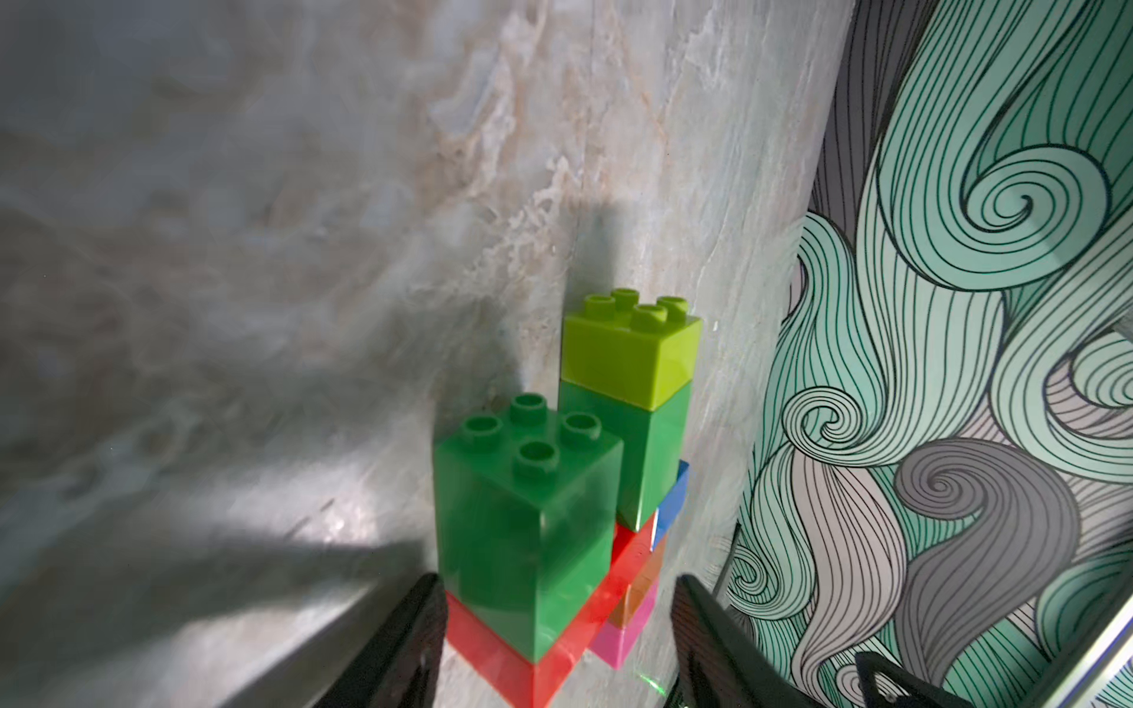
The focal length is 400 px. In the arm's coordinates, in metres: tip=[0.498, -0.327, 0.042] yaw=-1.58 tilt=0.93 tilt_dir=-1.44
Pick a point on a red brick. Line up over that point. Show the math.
Red brick: pixel (520, 665)
Spot straight below the gripper: (559, 585)
Error right in the image ≈ -0.014 m
Error up in the image ≈ -0.010 m
Image right, in the arm's axes = (cos(yaw), sin(yaw)) = (cos(-1.58), sin(-1.58)) = (-0.009, -1.000)
Image up, in the arm's axes = (-sin(yaw), cos(yaw)) = (1.000, -0.009)
Move = error right * image right + error up * image up = -0.014 * (-0.009, -1.000) + (-0.010) * (1.000, -0.009) = (-0.010, 0.014) m
Goal = tip + move = (0.498, -0.327) + (-0.010, 0.014) = (0.488, -0.313) m
Length of the move = sqrt((-0.010)^2 + 0.014^2) = 0.017 m
Already lined up (within 0.02 m)? 0.017 < 0.02, so yes
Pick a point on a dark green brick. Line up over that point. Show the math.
Dark green brick: pixel (520, 520)
Spot straight below the gripper: (559, 585)
Error right in the image ≈ -0.011 m
Error up in the image ≈ 0.026 m
Image right, in the arm's axes = (cos(yaw), sin(yaw)) = (cos(-1.58), sin(-1.58)) = (-0.009, -1.000)
Image up, in the arm's axes = (-sin(yaw), cos(yaw)) = (1.000, -0.009)
Move = error right * image right + error up * image up = -0.011 * (-0.009, -1.000) + 0.026 * (1.000, -0.009) = (0.026, 0.011) m
Goal = tip + move = (0.498, -0.327) + (0.026, 0.011) = (0.524, -0.316) m
Length of the move = sqrt(0.026^2 + 0.011^2) = 0.028 m
Already lined up (within 0.02 m)? 0.028 >= 0.02, so no
